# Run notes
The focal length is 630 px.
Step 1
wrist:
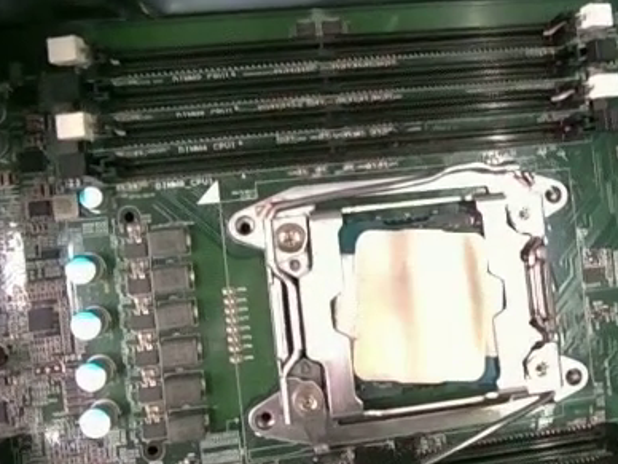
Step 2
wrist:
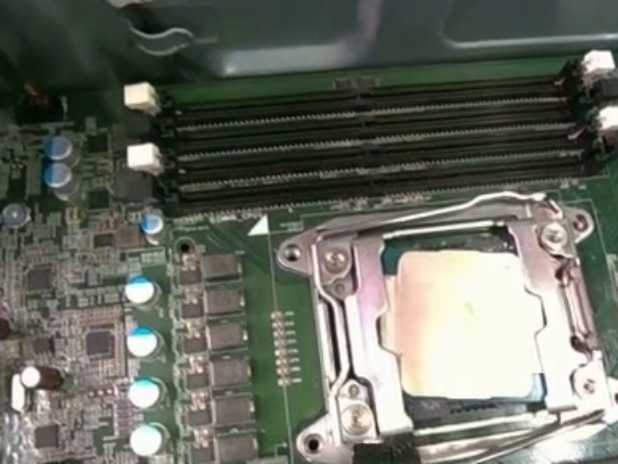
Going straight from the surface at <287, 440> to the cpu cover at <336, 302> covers 42 millimeters.
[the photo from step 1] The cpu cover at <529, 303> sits 183 millimeters from the camera.
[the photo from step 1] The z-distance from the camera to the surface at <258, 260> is 184 millimeters.
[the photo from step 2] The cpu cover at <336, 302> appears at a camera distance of 186 millimeters.
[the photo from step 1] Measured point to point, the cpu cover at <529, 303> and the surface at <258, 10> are 118 millimeters apart.
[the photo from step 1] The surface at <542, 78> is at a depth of 187 millimeters.
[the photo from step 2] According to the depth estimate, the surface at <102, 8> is 176 millimeters from the camera.
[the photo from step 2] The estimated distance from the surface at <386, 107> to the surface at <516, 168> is 47 millimeters.
